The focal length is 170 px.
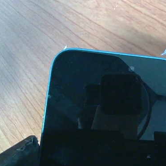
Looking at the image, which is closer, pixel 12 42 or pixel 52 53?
pixel 52 53

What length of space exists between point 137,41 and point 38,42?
0.108 m

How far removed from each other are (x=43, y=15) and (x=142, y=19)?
0.364 ft

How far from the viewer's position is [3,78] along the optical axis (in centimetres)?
21.5

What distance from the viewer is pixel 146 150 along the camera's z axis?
0.269 feet

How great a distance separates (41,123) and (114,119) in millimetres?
96

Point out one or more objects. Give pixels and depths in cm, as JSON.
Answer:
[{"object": "teal-edged phone", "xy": [111, 121], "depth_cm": 8.7}]

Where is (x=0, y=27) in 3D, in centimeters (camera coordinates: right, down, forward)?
(-10.7, -7.2, 24.0)

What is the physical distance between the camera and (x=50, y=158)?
91 millimetres

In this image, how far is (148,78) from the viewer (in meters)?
0.086

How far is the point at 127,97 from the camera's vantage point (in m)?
0.087

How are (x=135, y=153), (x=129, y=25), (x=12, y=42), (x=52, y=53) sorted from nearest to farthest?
1. (x=135, y=153)
2. (x=129, y=25)
3. (x=52, y=53)
4. (x=12, y=42)

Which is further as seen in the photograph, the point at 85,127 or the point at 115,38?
the point at 115,38

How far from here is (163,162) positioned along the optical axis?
3.15 inches

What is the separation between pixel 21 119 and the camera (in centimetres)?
18.3

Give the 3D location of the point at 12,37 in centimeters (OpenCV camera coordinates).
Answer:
(-8.3, -5.5, 21.9)

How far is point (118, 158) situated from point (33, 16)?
178 mm

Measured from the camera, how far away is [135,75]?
87 millimetres
